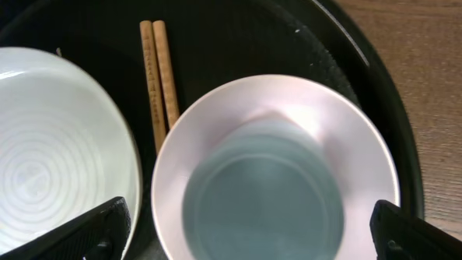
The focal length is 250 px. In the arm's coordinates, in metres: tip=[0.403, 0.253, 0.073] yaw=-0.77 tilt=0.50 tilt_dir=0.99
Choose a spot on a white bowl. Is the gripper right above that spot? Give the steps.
White bowl: pixel (70, 166)
Going straight down, the gripper lands at: (246, 211)
Gap right in the picture ≈ -0.141 m
Gap up in the picture ≈ 0.006 m
Picture right, in the arm's axes = (cos(yaw), sin(yaw)) = (cos(-0.77), sin(-0.77)) = (0.718, -0.696)
Picture up, in the arm's axes = (-sin(yaw), cos(yaw)) = (0.696, 0.718)
Move = gap right × picture right + gap up × picture up = -0.141 × (0.718, -0.696) + 0.006 × (0.696, 0.718) = (-0.097, 0.102) m
Target = tip + move = (0.403, 0.253) + (-0.097, 0.102) = (0.306, 0.355) m
Length of the move = √((-0.097)² + 0.102²) = 0.141 m
Lined up (within 0.02 m)? 0.141 ≥ 0.02, so no
